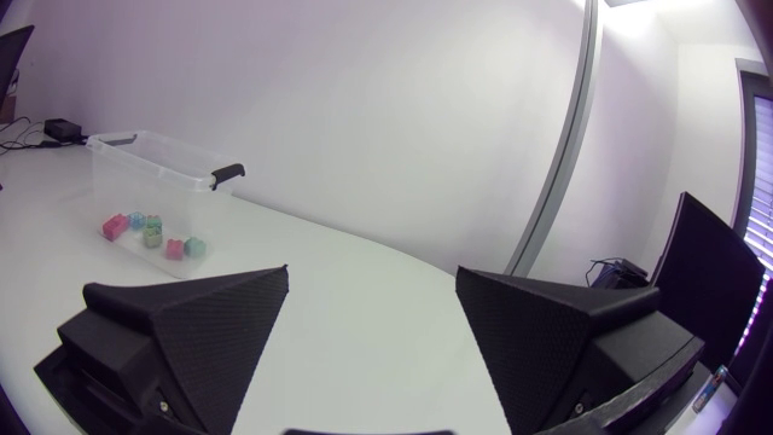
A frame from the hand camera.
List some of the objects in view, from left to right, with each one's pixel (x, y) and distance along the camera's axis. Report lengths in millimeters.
1. green toy block: [152, 236]; 324 mm
2. pink toy block: [174, 250]; 336 mm
3. green toy block: [193, 248]; 366 mm

